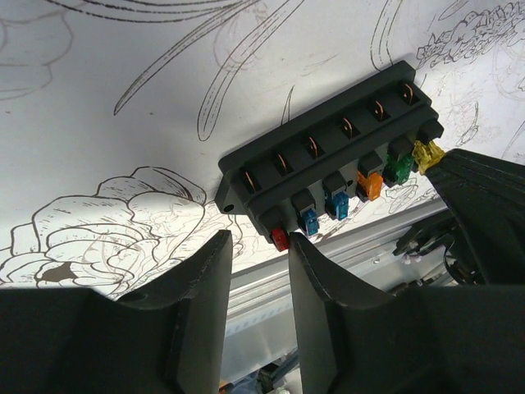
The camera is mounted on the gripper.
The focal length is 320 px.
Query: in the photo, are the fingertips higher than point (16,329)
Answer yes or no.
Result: Yes.
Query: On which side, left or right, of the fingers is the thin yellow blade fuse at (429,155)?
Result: It's right for the thin yellow blade fuse at (429,155).
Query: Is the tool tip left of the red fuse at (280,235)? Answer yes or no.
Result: yes
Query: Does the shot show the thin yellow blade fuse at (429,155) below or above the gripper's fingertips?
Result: In the shot, the thin yellow blade fuse at (429,155) is above the gripper's fingertips.
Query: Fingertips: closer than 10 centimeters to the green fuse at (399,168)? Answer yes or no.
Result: yes
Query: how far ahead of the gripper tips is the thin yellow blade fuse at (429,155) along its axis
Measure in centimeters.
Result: 2.2 centimeters in the pointing direction.
